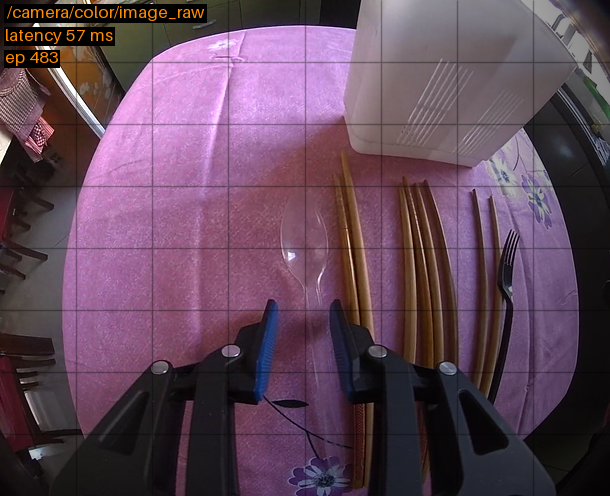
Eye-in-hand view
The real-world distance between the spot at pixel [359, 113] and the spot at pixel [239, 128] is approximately 0.097 m.
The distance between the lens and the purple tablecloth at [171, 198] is 0.148 m.
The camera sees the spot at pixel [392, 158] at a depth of 0.164 m.
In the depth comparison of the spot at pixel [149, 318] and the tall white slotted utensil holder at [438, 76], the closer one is the tall white slotted utensil holder at [438, 76].
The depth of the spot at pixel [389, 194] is 0.155 m.
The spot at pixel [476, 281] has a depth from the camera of 0.140 m.
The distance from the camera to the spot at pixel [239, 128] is 0.167 m.
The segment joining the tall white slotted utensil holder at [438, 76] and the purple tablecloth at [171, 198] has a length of 0.187 m.
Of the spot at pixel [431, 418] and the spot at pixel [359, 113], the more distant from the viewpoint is the spot at pixel [359, 113].
